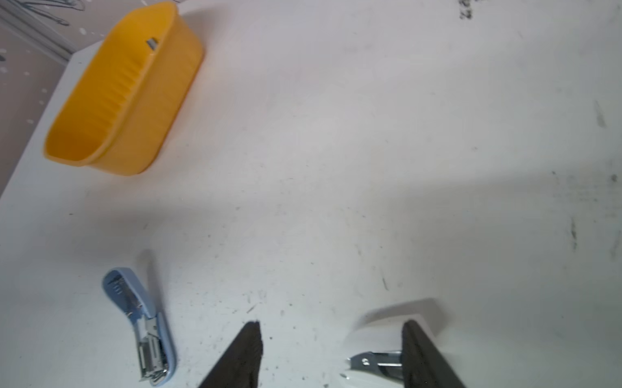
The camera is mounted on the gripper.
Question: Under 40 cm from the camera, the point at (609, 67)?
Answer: Yep

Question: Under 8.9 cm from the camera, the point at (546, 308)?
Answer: Nope

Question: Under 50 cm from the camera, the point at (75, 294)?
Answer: Yep

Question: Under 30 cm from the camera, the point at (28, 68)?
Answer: Nope

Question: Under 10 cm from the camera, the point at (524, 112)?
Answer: Nope

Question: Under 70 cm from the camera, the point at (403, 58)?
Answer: Yep

